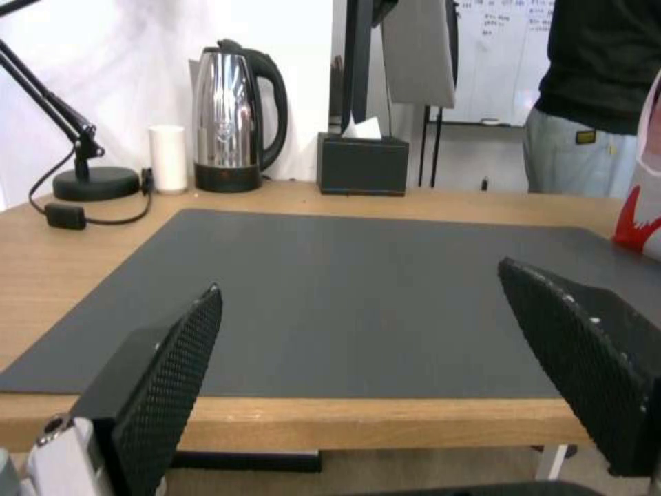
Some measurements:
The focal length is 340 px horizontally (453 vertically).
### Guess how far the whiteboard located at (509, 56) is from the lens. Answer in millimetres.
2430 mm

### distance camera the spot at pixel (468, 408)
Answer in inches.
9.2 in

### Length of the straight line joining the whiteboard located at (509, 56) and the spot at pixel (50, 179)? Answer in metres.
2.762 m

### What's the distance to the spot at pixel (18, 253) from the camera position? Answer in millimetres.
413 mm

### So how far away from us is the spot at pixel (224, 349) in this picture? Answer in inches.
10.9 in

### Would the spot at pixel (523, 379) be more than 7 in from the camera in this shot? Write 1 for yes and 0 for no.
1

